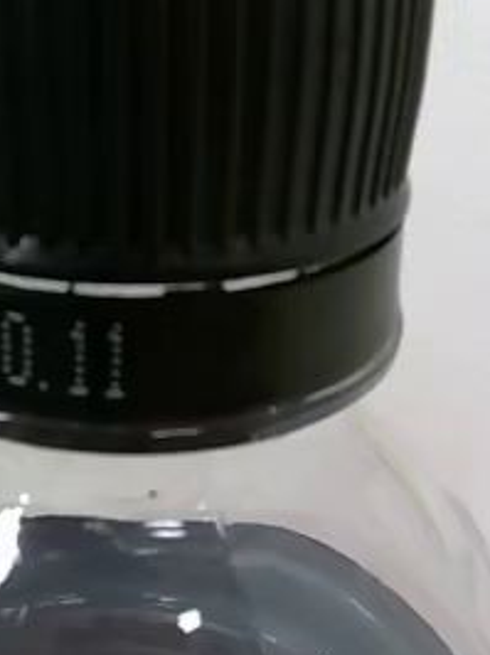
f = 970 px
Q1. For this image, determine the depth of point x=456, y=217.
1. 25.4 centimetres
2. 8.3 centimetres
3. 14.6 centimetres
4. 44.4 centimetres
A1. 1

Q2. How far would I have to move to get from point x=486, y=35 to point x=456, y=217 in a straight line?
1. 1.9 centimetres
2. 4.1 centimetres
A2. 2

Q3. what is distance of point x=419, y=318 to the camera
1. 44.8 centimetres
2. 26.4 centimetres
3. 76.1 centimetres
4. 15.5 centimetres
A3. 2

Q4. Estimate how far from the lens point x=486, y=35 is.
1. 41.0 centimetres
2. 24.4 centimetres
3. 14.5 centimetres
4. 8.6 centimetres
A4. 2

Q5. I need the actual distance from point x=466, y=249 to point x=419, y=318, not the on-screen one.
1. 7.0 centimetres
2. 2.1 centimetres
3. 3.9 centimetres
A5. 2

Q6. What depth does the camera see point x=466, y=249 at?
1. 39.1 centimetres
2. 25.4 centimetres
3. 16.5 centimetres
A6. 2

